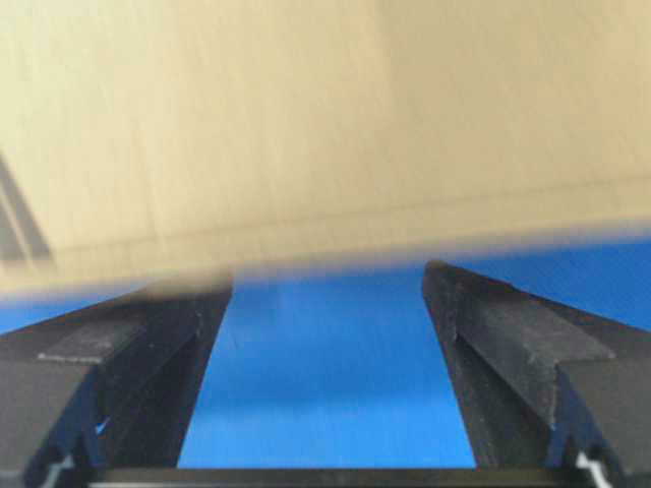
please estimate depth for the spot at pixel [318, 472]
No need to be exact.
8 cm

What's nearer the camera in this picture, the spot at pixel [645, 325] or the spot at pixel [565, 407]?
The spot at pixel [565, 407]

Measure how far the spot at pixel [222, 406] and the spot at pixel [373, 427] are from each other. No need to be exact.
4 cm

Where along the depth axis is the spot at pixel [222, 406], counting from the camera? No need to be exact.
19 cm

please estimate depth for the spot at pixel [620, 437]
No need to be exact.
8 cm

